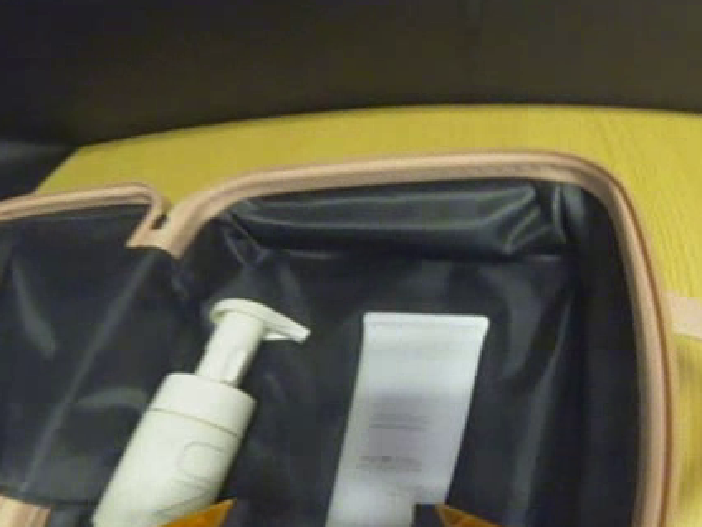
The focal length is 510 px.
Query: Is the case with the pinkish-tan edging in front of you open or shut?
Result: It is open.
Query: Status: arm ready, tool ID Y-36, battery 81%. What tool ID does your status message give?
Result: Y-36
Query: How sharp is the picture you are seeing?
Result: The picture is rather blurry and soft, with little fine detail.
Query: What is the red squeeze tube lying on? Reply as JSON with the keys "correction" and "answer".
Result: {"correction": "The squeeze tube is white, not red.", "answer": "the dark, shiny lining of a case"}
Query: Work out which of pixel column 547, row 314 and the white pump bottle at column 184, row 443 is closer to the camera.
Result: The white pump bottle at column 184, row 443.
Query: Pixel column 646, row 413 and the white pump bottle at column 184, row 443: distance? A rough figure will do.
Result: 176 mm.
